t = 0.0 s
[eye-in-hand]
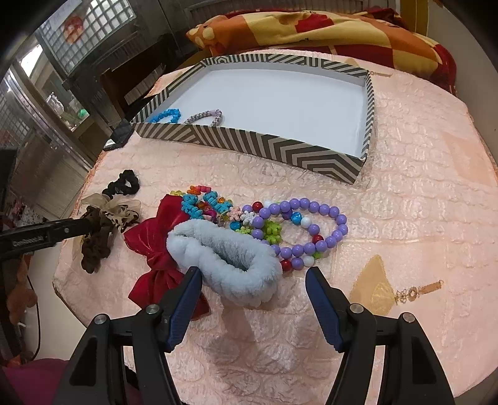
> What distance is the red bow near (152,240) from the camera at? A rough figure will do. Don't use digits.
One hundred fifty-three millimetres.
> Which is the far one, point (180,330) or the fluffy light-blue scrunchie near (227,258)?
The fluffy light-blue scrunchie near (227,258).
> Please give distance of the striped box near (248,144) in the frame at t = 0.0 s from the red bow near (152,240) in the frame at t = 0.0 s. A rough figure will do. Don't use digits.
One hundred twenty-seven millimetres.
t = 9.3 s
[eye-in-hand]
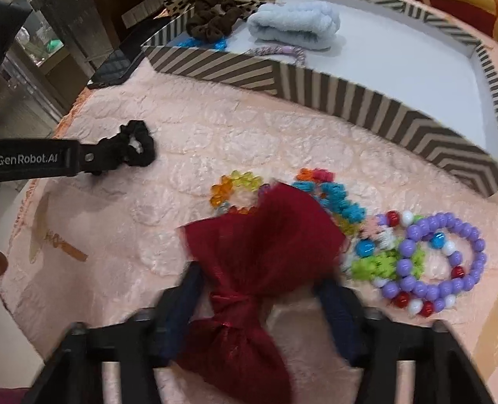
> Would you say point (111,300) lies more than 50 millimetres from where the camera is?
Yes.
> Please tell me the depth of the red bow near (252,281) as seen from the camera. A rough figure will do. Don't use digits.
Ninety-nine millimetres.
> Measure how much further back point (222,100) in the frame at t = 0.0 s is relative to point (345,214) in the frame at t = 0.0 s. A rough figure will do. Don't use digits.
One hundred millimetres.
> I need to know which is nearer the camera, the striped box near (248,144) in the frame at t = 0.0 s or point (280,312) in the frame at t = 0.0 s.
Point (280,312) in the frame at t = 0.0 s.
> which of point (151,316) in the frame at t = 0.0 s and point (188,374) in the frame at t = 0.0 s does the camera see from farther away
Point (188,374) in the frame at t = 0.0 s.
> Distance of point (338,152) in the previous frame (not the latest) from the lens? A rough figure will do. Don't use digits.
One hundred thirty-four millimetres.
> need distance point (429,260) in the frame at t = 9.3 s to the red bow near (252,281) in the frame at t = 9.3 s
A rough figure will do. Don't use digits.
One hundred three millimetres.
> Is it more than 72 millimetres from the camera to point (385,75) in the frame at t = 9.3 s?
Yes.
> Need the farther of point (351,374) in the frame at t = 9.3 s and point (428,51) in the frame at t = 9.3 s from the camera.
Point (428,51) in the frame at t = 9.3 s.
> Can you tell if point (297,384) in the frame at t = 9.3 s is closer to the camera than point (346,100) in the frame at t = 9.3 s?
Yes.
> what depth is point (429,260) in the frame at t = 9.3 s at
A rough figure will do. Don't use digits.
One hundred seven millimetres.
